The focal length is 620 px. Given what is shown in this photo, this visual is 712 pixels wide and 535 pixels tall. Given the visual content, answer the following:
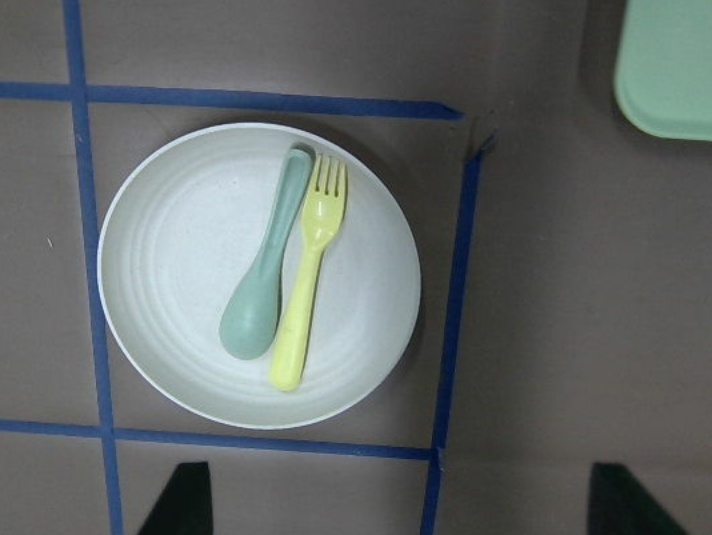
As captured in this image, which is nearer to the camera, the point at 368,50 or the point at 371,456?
the point at 368,50

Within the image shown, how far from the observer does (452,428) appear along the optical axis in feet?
1.490

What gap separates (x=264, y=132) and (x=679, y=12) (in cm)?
24.6

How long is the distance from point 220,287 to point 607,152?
261 millimetres

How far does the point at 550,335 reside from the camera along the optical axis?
0.427 meters

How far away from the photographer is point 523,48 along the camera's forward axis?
1.200 ft

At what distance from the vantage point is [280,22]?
14.31 inches

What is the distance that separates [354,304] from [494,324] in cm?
9.6

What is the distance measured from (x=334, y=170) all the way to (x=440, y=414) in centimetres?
19.5

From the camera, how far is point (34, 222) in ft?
1.336

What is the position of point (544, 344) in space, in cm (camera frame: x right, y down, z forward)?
(12.9, 5.3, 42.9)

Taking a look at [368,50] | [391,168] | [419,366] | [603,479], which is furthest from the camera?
[419,366]

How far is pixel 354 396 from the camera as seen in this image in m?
0.421

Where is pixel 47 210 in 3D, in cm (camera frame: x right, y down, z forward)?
(-20.2, -3.8, 40.4)

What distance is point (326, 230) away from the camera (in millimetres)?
390

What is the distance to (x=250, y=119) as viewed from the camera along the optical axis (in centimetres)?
38.4

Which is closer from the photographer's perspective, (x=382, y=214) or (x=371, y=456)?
(x=382, y=214)

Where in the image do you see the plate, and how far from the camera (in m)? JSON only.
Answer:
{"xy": [171, 276], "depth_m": 0.416}
